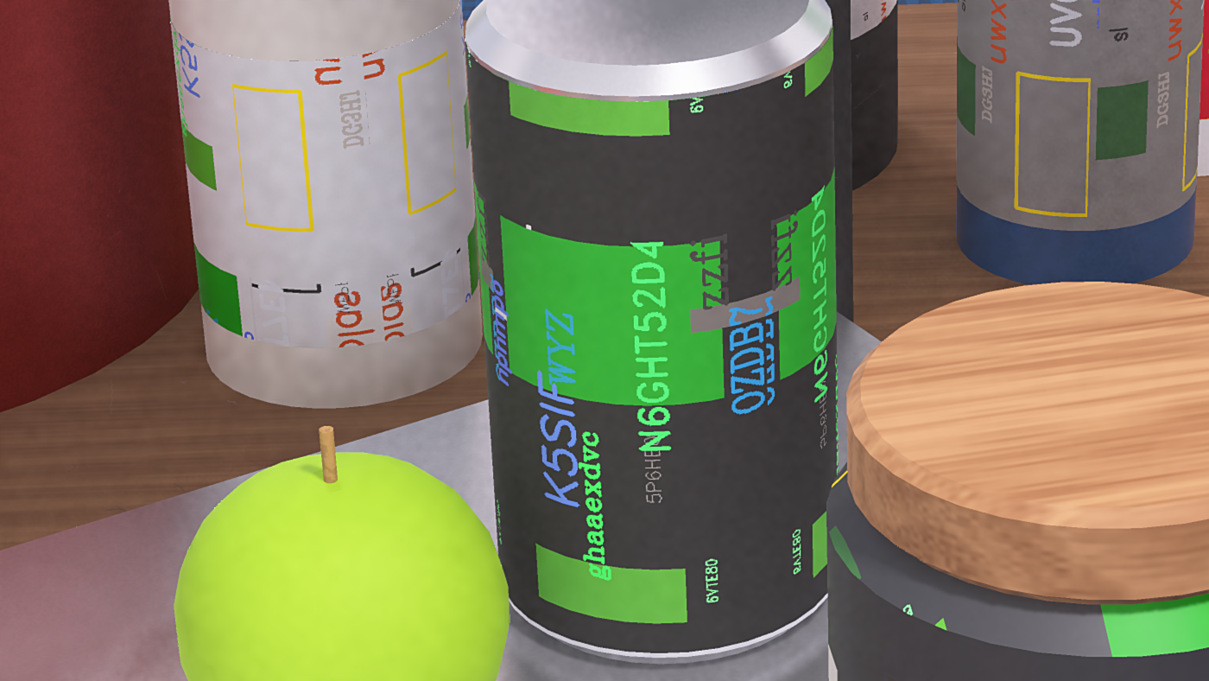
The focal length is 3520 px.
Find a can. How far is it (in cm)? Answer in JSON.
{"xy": [658, 315], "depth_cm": 62.4}
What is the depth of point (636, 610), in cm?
65.3
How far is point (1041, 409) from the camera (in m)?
0.488
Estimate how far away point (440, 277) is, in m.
0.773
